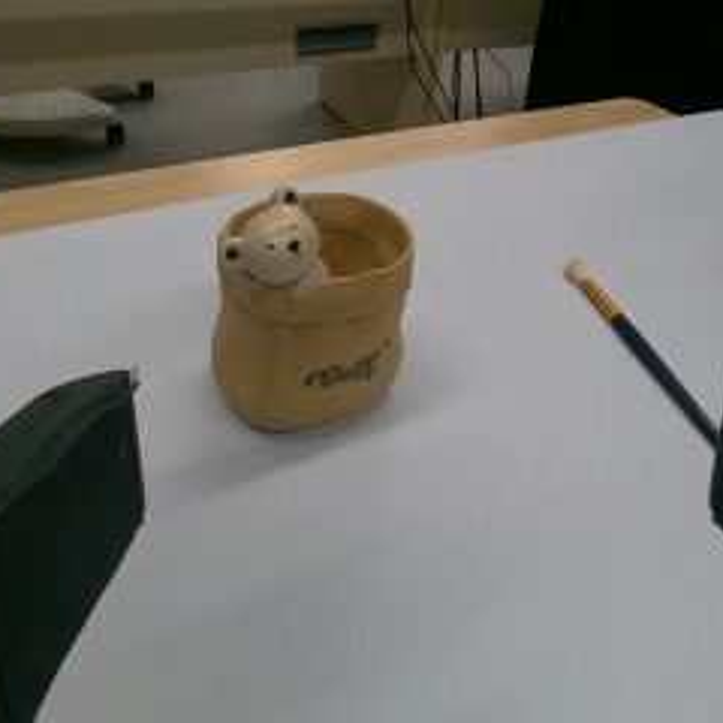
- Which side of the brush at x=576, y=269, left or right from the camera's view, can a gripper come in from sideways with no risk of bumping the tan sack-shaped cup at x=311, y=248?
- right
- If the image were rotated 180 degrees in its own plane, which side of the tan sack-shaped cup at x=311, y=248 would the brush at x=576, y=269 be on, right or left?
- left
